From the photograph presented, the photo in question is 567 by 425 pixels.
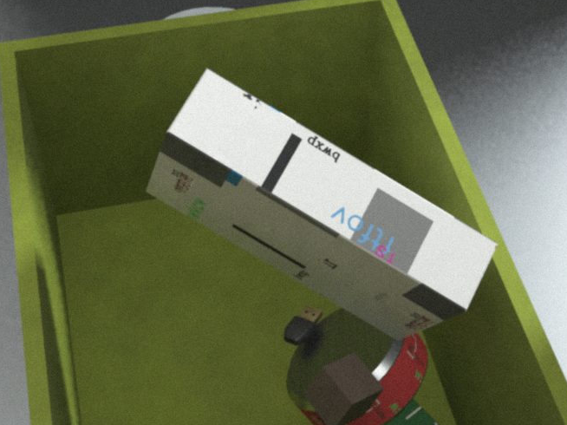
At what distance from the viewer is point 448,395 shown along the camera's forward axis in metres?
0.683

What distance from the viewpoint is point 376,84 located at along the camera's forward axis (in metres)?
0.731

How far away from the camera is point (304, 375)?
0.623 metres

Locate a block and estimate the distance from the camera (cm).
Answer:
[343,391], 55.4 cm

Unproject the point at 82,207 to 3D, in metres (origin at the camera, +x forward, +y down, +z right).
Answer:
(0.780, -0.004, -0.152)

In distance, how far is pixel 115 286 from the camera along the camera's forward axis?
0.741 metres

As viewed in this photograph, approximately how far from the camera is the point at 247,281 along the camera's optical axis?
0.745 metres

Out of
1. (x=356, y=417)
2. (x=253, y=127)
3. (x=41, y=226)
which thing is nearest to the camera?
(x=253, y=127)

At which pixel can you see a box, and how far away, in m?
[316,212], 0.497 m

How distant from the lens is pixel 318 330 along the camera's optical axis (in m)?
0.648

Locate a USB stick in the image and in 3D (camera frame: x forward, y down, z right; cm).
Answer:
(302,325), at (64.5, 7.1, 1.2)

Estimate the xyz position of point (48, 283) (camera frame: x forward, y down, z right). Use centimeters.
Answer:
(61.0, 4.2, -13.9)

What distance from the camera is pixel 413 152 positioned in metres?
0.668

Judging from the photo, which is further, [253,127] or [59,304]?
[59,304]

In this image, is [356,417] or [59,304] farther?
[59,304]

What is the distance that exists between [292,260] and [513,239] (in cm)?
27.0

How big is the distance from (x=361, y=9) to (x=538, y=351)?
277 millimetres

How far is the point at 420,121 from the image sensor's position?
64.2 cm

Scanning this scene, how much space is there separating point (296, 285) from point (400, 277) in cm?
24.4

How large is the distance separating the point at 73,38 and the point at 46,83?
1.53 inches
